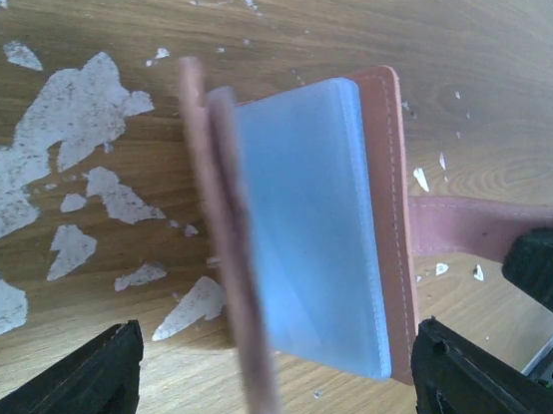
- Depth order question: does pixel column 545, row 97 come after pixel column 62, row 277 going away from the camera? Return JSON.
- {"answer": true}
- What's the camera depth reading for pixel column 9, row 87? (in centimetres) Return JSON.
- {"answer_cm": 11.7}
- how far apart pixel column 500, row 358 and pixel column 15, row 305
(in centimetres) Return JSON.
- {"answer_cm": 39.1}
